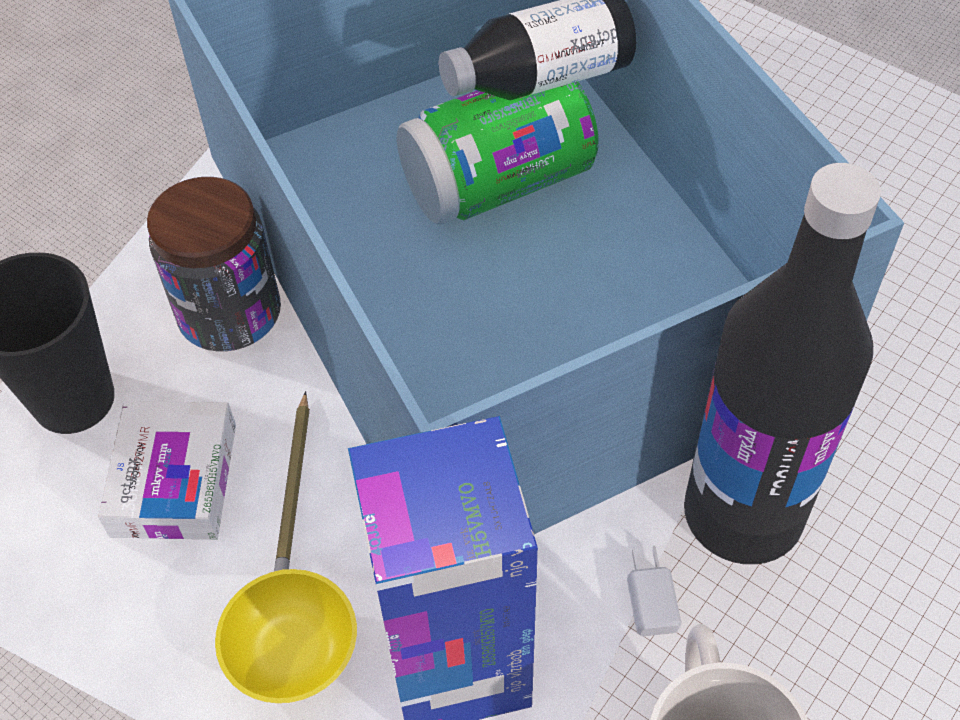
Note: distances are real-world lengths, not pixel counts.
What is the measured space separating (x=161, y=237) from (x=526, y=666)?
35.2 centimetres

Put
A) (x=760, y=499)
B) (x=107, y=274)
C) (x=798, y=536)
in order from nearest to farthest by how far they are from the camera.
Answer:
(x=760, y=499)
(x=798, y=536)
(x=107, y=274)

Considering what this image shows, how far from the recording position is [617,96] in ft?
3.25

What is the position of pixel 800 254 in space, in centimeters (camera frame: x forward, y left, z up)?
(59.4, -14.8, 4.9)

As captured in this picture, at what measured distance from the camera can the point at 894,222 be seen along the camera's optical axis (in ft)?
2.38

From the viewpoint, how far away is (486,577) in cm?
58.6

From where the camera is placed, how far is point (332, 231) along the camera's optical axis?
0.95 metres

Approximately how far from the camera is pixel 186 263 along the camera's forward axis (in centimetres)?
81.0

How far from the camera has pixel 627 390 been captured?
2.358ft

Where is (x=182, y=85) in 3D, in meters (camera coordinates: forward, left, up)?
(1.996, 0.461, 0.425)

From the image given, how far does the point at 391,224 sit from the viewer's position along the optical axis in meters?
0.95

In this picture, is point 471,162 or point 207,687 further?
point 471,162

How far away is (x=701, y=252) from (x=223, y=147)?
1.145 ft

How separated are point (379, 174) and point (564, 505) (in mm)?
321

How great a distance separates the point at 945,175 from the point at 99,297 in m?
0.63

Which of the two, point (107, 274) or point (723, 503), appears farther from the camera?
point (107, 274)

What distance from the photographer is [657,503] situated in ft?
2.68
